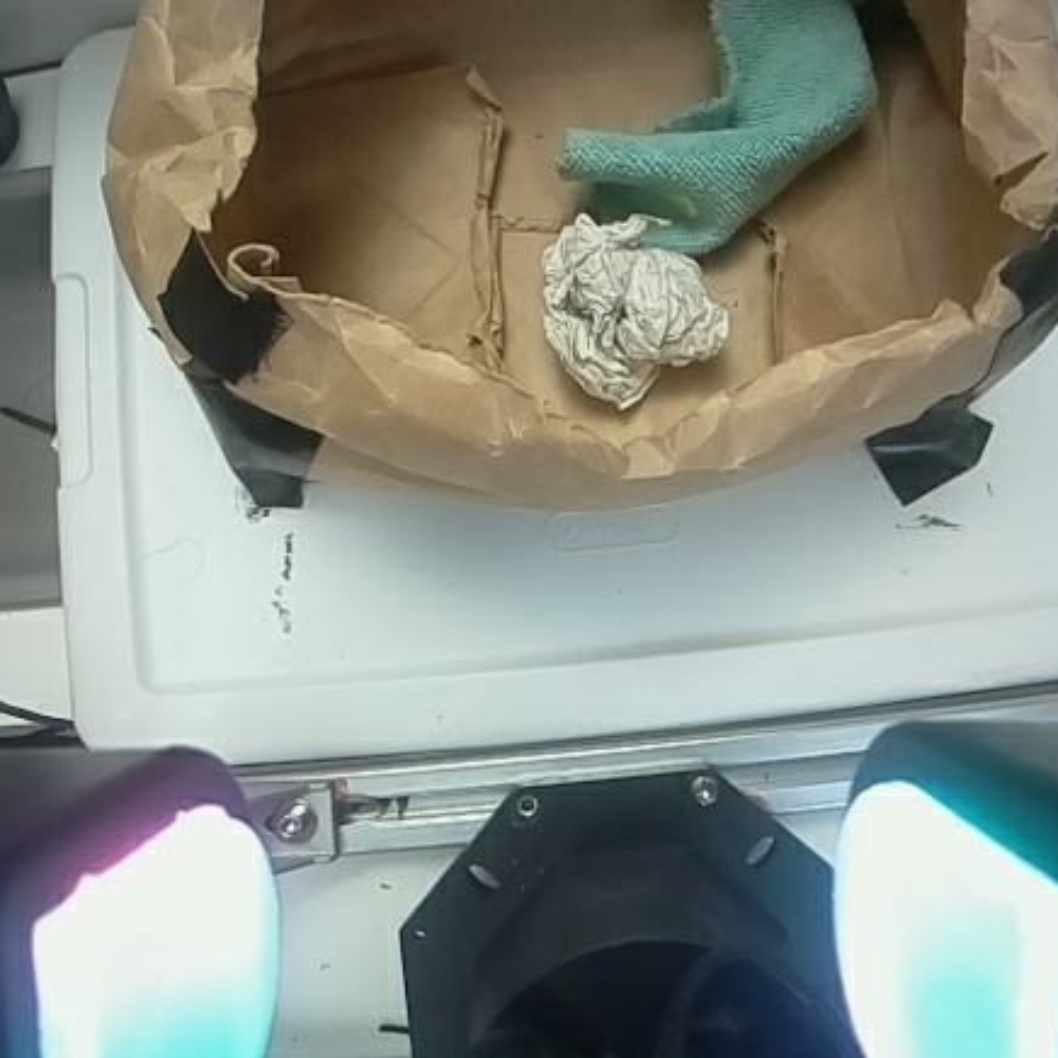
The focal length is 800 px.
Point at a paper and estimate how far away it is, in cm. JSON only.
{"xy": [624, 311], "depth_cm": 27.1}
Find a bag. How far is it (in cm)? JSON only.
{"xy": [416, 396], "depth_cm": 16.9}
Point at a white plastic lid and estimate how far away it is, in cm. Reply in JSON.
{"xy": [615, 578], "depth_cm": 28.8}
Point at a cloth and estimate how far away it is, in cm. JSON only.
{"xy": [758, 93], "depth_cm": 28.0}
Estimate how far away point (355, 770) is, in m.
0.287
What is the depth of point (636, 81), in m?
0.303
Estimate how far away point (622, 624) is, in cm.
28.7
